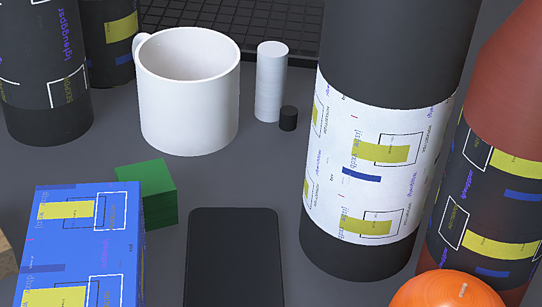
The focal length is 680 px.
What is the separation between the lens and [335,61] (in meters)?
0.394

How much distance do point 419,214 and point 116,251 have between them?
8.11 inches

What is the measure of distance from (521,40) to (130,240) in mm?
255

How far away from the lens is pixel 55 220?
0.434 metres

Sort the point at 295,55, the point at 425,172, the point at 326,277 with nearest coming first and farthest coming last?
the point at 425,172, the point at 326,277, the point at 295,55

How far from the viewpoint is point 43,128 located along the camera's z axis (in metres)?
0.574

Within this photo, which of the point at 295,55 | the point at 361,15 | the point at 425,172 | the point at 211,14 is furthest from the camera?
the point at 211,14

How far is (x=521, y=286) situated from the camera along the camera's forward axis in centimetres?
44.6

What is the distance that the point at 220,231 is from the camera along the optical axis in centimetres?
51.1

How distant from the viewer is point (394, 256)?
48.1 cm

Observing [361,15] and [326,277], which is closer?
[361,15]

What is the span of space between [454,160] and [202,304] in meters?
0.191

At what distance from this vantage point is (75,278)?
0.399m

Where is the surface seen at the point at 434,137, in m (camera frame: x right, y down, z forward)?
(0.101, -0.010, 0.418)

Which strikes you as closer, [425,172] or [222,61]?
[425,172]

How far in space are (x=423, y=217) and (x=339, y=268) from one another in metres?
0.100

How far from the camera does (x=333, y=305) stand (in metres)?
0.474

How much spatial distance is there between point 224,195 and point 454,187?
8.00 inches

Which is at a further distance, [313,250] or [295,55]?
[295,55]

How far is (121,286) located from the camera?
0.397m

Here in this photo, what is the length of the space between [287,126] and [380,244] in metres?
0.185

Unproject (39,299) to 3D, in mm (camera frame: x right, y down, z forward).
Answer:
(-131, 83, 387)

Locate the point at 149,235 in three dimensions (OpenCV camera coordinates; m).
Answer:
(-0.092, 0.062, 0.515)
